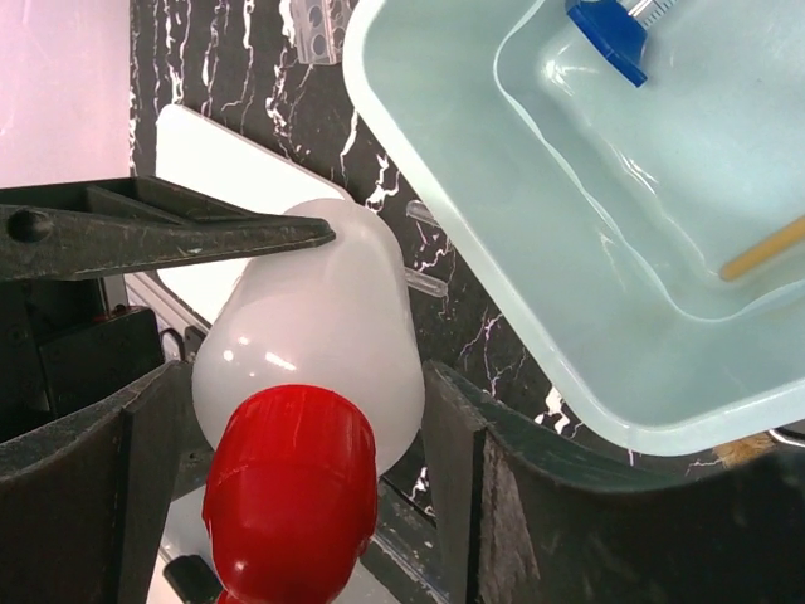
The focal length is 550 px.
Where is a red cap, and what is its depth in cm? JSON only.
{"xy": [291, 497], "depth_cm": 9.5}
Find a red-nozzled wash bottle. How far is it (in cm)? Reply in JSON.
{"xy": [308, 393], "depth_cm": 11.5}
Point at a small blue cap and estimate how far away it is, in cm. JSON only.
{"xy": [613, 30], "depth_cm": 25.4}
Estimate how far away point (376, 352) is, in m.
0.13
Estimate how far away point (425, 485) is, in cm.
48.2
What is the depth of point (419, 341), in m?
0.44
